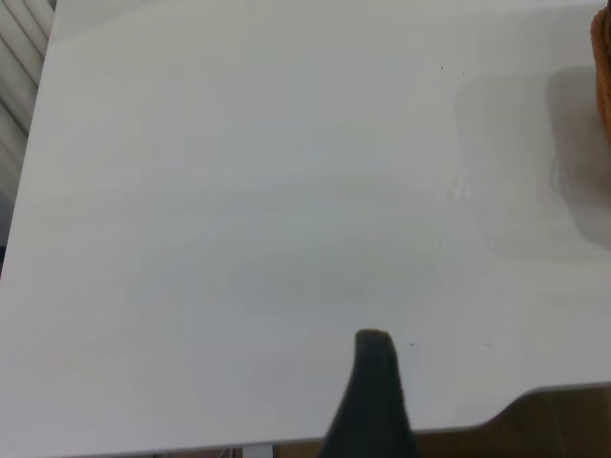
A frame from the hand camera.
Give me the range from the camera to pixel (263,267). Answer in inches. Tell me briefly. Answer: In this image, the depth of pixel (263,267) is roughly 20.5 inches.
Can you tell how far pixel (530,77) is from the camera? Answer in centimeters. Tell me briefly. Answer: In this image, the depth of pixel (530,77) is roughly 59.5 centimeters.
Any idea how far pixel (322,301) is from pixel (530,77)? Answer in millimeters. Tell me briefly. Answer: The distance of pixel (322,301) from pixel (530,77) is about 316 millimeters.
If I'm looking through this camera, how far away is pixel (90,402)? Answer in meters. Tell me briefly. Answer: The depth of pixel (90,402) is 0.478 meters.
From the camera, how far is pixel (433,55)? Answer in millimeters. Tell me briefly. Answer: Looking through the camera, pixel (433,55) is about 620 millimeters away.
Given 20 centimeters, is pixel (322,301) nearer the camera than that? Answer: no
